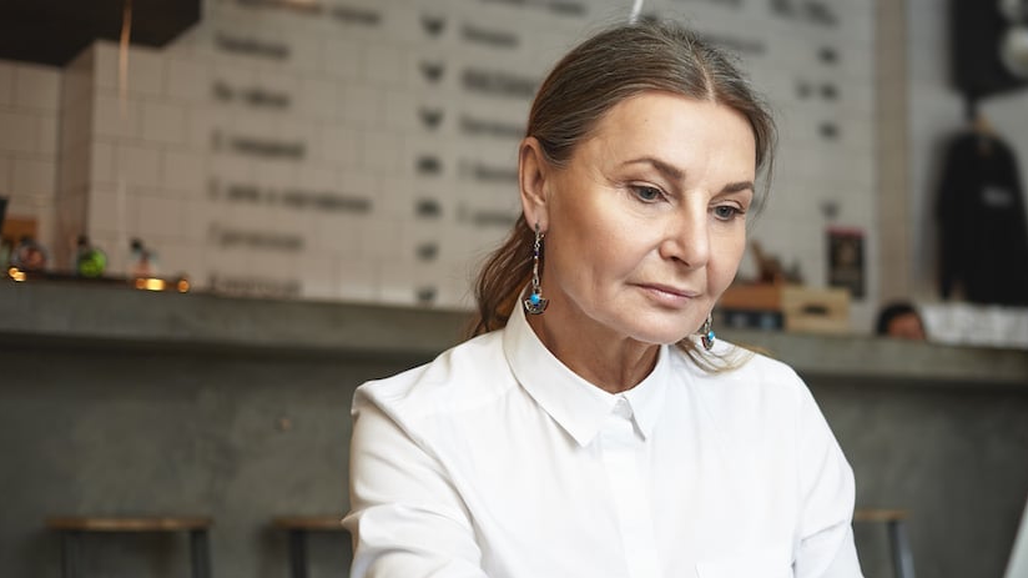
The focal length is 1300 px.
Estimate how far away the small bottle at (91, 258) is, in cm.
290.4
